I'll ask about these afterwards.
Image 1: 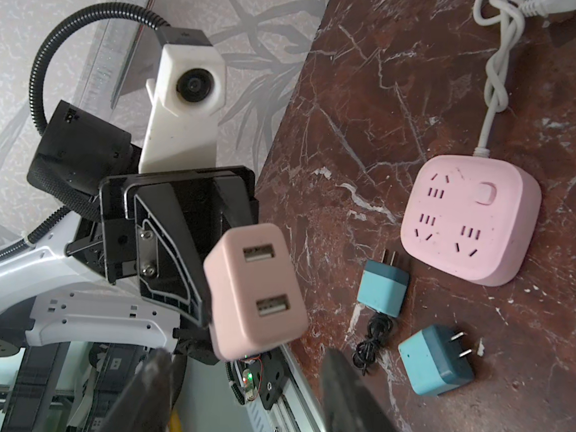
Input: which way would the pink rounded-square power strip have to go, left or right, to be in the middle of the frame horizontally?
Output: Left
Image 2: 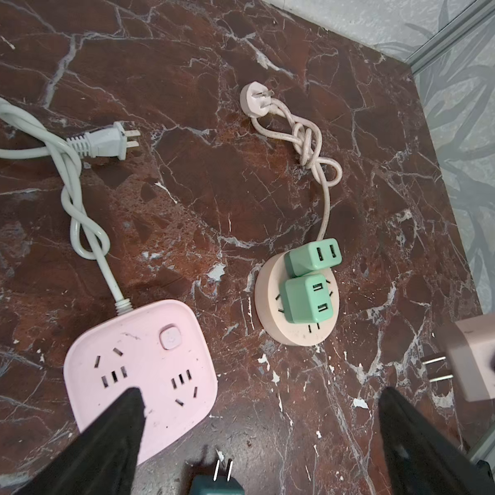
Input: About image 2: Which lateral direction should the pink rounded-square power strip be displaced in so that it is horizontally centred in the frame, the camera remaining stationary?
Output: Right
